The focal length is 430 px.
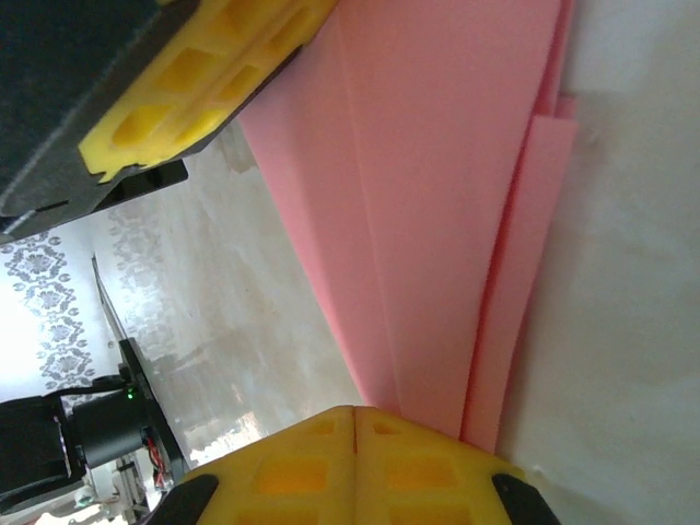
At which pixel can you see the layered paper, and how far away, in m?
(438, 219), 0.069 m

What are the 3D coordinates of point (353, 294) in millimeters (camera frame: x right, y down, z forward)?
(1, 6, 91)

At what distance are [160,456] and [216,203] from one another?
357 millimetres

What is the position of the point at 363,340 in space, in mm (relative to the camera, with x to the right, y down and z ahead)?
(3, 16, 92)

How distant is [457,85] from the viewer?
60 millimetres

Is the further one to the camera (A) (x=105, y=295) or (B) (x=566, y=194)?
(A) (x=105, y=295)

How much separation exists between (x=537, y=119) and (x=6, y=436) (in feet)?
1.48

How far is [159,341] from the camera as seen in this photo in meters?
0.33

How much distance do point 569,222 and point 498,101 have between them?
0.71 inches

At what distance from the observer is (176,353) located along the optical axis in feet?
0.91

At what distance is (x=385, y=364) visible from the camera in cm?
8.7

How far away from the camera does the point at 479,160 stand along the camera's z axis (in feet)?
0.20

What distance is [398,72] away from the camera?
6.7cm

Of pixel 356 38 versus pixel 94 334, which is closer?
pixel 356 38

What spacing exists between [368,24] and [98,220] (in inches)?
19.28

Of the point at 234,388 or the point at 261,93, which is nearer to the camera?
the point at 261,93

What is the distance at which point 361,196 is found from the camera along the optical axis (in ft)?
0.27

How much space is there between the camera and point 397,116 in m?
0.07
